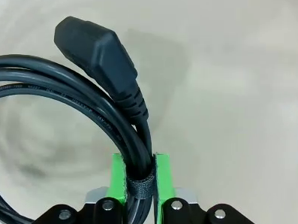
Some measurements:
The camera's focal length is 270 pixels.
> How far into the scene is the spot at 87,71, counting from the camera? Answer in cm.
10.3
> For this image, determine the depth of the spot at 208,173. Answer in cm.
24.0
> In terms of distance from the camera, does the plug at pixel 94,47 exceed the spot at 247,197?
nope
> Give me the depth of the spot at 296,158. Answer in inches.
9.7
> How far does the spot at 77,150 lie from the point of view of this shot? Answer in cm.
21.8
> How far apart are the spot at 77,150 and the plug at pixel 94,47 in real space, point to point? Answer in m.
0.141
